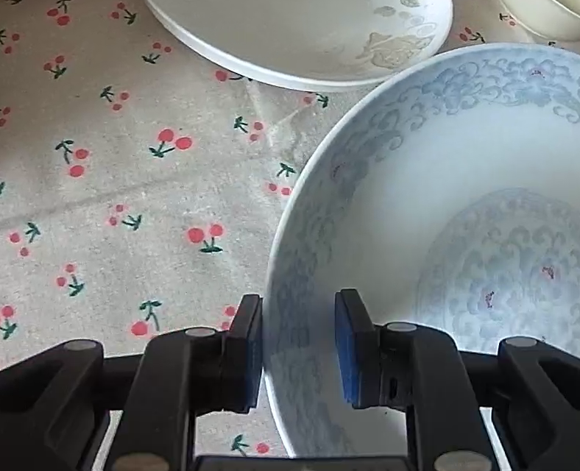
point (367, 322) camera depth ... 5 inches
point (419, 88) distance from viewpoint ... 6 inches
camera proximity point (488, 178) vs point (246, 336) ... point (246, 336)
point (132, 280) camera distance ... 8 inches
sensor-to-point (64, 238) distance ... 8 inches
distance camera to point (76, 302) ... 7 inches
